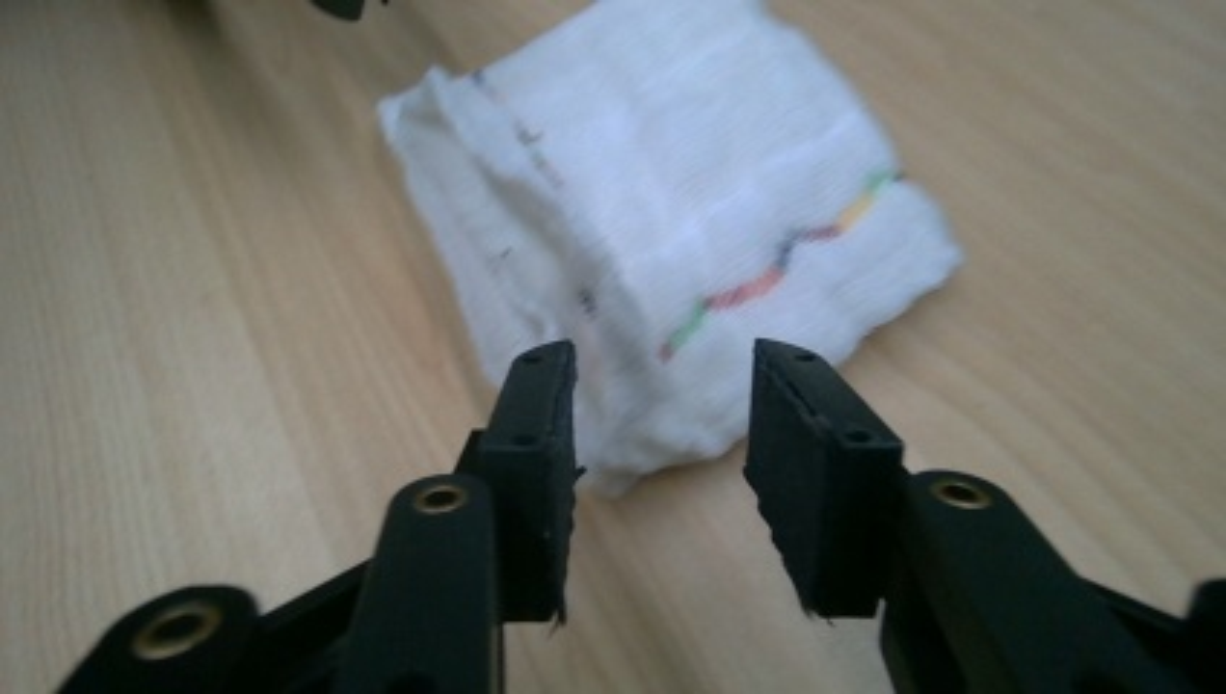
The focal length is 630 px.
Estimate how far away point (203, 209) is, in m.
0.189
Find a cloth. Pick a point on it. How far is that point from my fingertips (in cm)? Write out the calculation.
Where the fingertips would meet: pixel (661, 383), depth ≈ 11.2 cm
Cloth: pixel (675, 209), depth ≈ 16.5 cm
Ahead = object depth - fingertip depth = 16.5 - 11.2 = 5.3 cm
Right of the fingertips ≈ 0.8 cm
Down from the fingertips ≈ -4.2 cm
Straight-line distance = sqrt(ahead^2 + right^2 + down^2) = sqrt(5.3^2 + 0.8^2 + (-4.2)^2) = 6.8 cm
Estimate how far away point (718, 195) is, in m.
0.164
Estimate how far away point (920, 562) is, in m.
0.063
